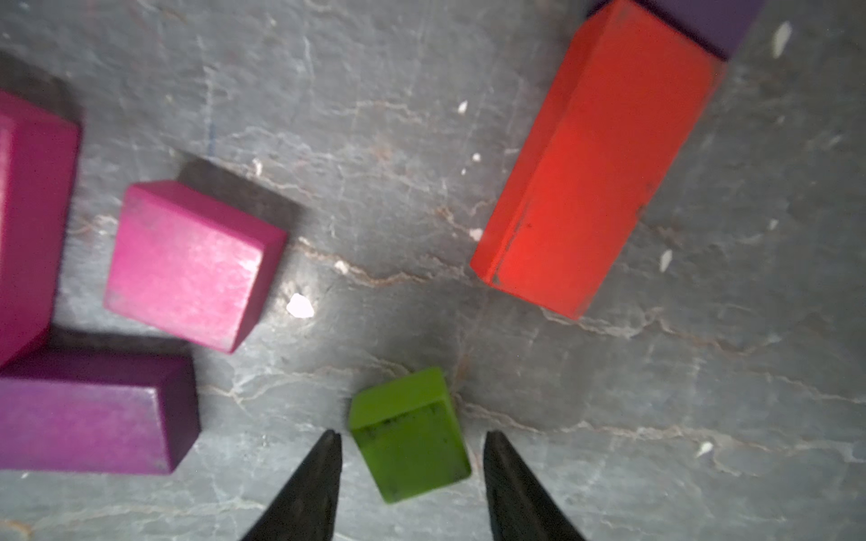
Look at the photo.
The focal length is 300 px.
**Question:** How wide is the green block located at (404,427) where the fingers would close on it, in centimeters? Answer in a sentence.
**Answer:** The green block located at (404,427) is roughly 2.9 centimeters across.

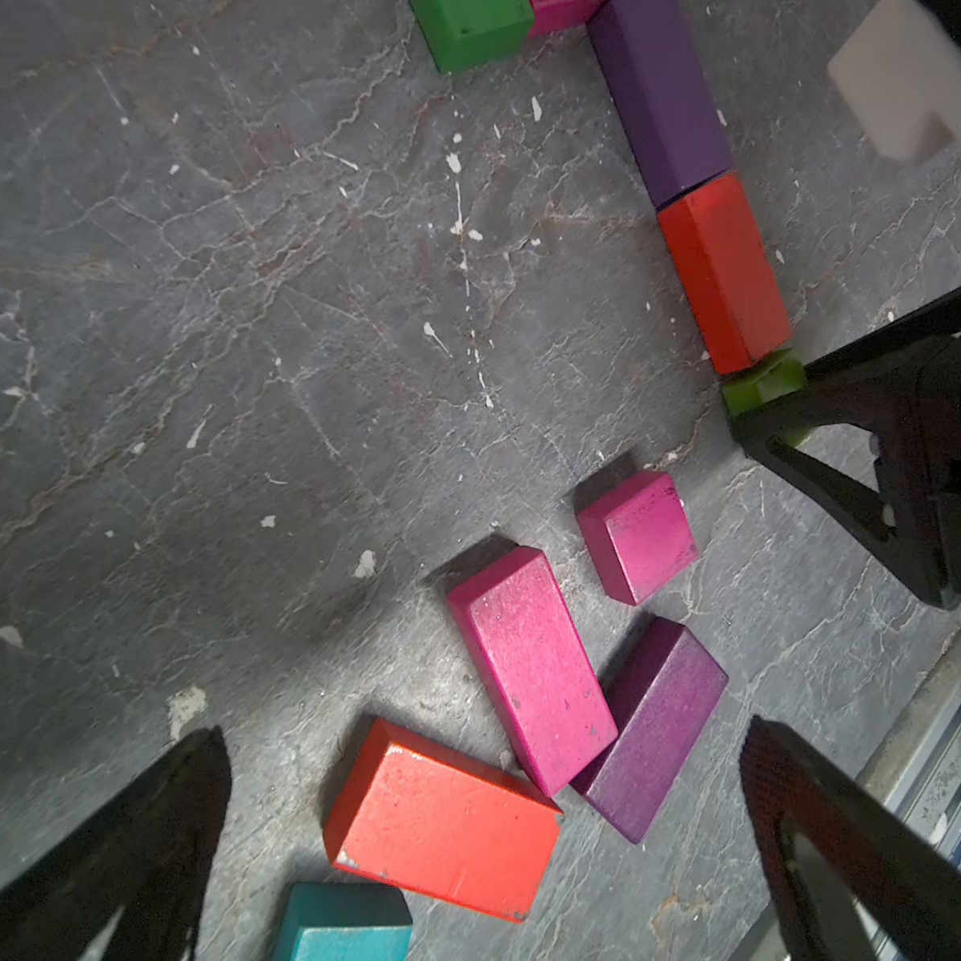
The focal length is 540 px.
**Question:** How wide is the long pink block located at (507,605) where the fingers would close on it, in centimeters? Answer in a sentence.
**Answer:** The long pink block located at (507,605) is roughly 3.1 centimeters across.

